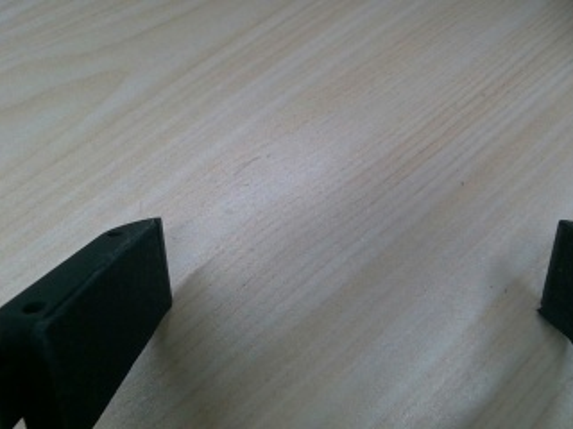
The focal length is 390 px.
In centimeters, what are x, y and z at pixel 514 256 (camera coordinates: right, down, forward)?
(6.2, 1.1, 9.9)

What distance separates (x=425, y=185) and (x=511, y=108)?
0.043 m

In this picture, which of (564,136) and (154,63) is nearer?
(564,136)

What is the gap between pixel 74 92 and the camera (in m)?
0.137

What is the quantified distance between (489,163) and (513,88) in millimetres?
33

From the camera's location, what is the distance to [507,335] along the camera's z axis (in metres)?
0.091

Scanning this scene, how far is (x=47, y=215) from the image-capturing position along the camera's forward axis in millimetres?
117

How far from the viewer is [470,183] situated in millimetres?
110

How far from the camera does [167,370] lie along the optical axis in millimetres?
96

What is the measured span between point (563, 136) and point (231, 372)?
11.9 cm

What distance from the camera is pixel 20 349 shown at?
0.057 metres

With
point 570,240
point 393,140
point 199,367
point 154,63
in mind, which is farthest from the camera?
point 154,63

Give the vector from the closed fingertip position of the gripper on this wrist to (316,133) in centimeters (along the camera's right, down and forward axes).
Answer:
(-1.0, -3.3, 1.0)

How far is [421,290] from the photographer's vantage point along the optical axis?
9.8 cm

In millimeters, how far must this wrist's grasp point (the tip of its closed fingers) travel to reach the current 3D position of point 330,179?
19

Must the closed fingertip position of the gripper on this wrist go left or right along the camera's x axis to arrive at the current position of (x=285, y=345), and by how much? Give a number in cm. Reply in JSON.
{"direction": "left", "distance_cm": 2.0}

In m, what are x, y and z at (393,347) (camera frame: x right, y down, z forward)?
(0.026, 0.033, 0.093)

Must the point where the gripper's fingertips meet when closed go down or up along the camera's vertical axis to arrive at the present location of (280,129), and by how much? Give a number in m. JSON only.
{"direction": "up", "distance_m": 0.034}

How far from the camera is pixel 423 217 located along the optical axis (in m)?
0.107

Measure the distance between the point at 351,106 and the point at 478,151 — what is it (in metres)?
0.042

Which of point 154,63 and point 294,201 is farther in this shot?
point 154,63

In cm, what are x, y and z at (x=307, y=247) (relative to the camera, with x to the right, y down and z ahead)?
(0.6, 0.9, 10.6)

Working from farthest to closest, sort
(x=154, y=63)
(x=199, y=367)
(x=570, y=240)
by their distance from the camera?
1. (x=154, y=63)
2. (x=199, y=367)
3. (x=570, y=240)

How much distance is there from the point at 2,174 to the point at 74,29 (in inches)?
2.49

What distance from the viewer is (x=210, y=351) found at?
0.097m

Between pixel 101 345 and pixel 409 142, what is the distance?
3.79 inches
